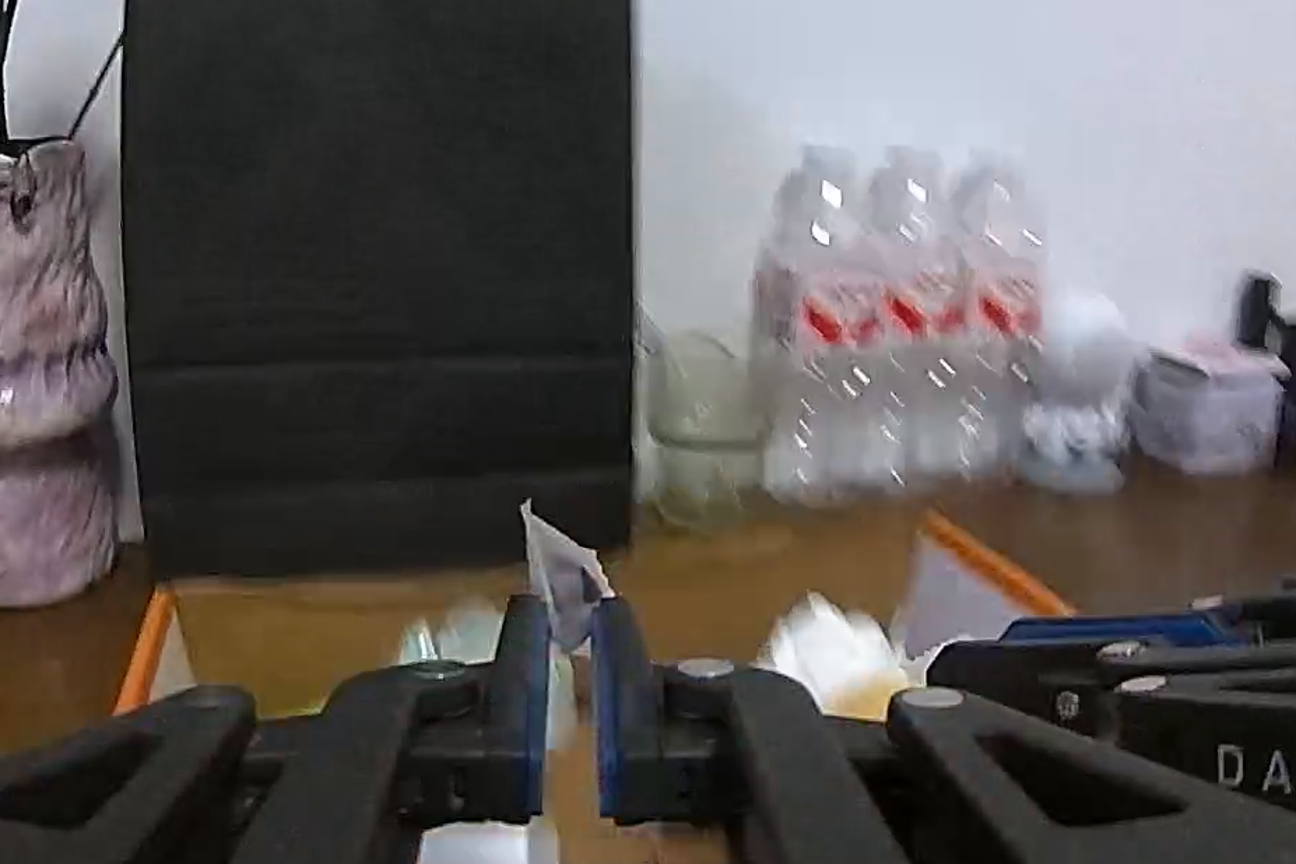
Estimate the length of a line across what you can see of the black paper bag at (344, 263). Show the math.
Physical size ≈ 24.7 cm
Opposite edges: (120, 265), (635, 261)
Size in pixels = √((635 - 120)² + (265 - 261)²) = 515 px
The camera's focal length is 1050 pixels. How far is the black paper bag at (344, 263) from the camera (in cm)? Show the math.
Distance from the camera = focal length · physical size / size in pixels = 1050 · 24.7 / 515 = 50.4 cm
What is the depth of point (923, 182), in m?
0.623
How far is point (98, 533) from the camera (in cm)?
52.1
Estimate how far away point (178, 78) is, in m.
0.449
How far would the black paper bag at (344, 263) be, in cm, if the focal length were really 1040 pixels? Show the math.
Distance from the camera = focal length · physical size / size in pixels = 1040 · 24.7 / 515 = 49.9 cm
